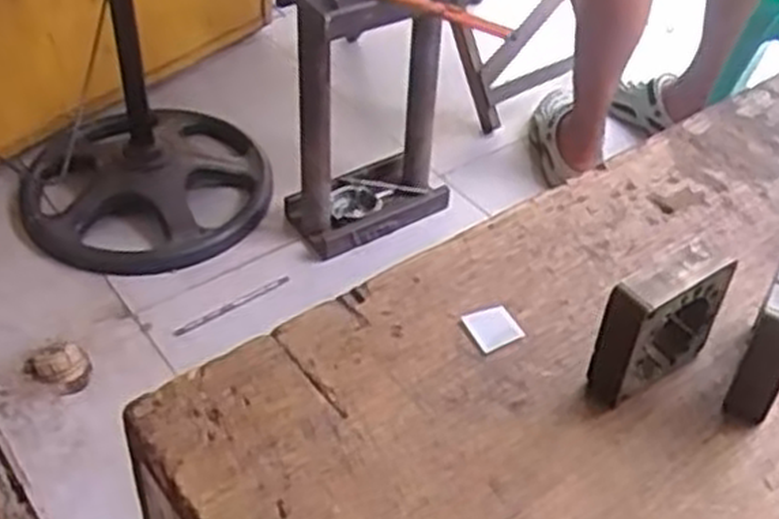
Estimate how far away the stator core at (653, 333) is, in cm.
47.8
